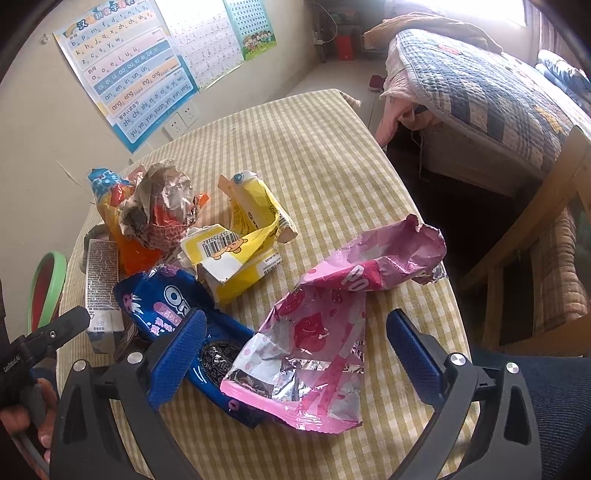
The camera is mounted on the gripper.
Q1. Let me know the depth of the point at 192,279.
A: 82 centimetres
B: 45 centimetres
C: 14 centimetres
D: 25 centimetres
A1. C

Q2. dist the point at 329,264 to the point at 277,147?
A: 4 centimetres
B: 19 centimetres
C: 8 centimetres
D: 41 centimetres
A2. B

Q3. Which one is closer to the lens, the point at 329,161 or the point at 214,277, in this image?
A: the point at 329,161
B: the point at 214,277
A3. B

